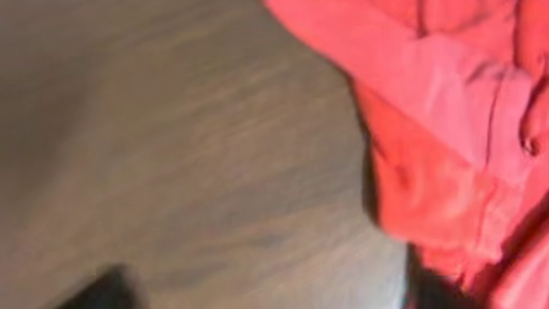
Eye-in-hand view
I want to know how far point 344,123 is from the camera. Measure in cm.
29cm

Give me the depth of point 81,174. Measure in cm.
26cm

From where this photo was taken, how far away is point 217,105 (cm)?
28cm

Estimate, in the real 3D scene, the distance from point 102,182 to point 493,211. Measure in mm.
238mm

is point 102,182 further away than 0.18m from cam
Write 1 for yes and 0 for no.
1

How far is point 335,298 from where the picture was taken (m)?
0.27m

